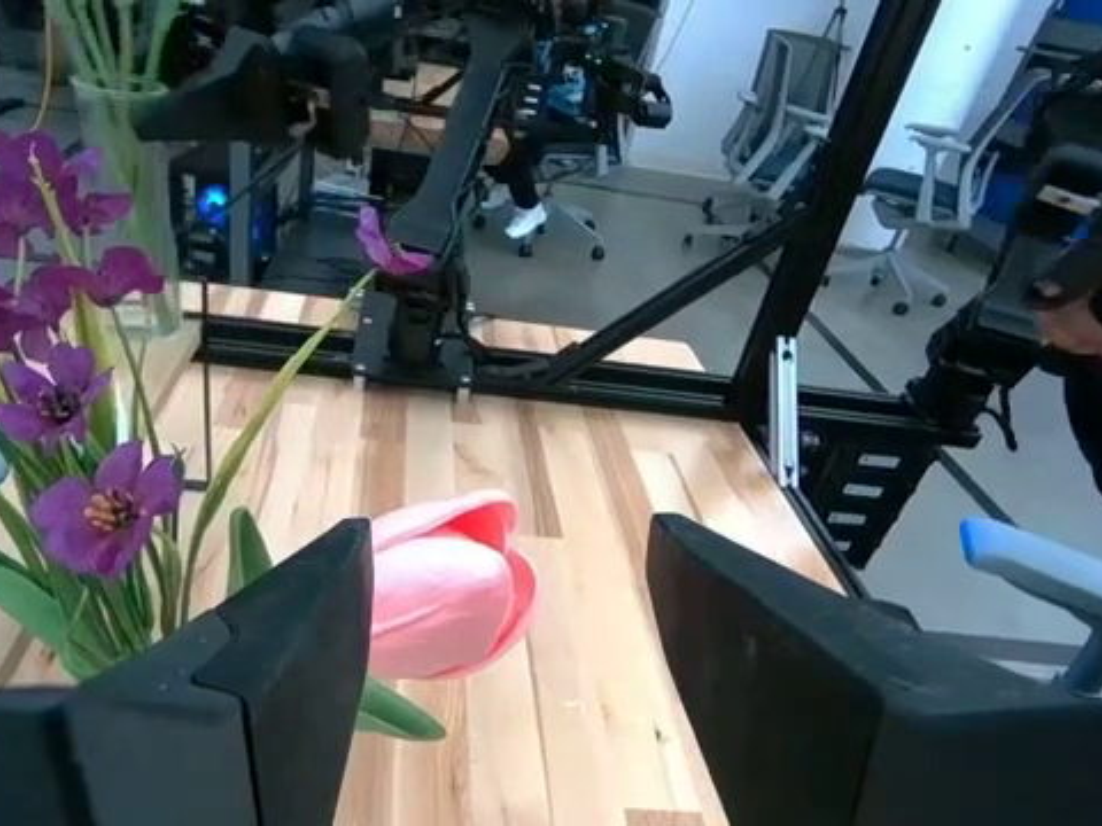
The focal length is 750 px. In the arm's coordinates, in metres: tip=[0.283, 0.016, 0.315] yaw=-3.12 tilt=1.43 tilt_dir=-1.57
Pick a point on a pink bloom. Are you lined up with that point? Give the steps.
Pink bloom: at (444, 599)
Where the gripper would land, going straight down: below the image
Gap right in the image ≈ -0.008 m
Gap up in the image ≈ 0.019 m
Image right, in the arm's axes = (cos(yaw), sin(yaw)) = (cos(-3.12), sin(-3.12)) = (-1.000, -0.022)
Image up, in the arm's axes = (-sin(yaw), cos(yaw)) = (0.022, -1.000)
Move = gap right × image right + gap up × image up = -0.008 × (-1.000, -0.022) + 0.019 × (0.022, -1.000) = (0.008, -0.019) m
Goal = tip + move = (0.283, 0.016) + (0.008, -0.019) = (0.291, -0.003) m
Length of the move = √(0.008² + (-0.019)²) = 0.021 m
Lined up (within 0.02 m)? 0.021 ≥ 0.02, so no
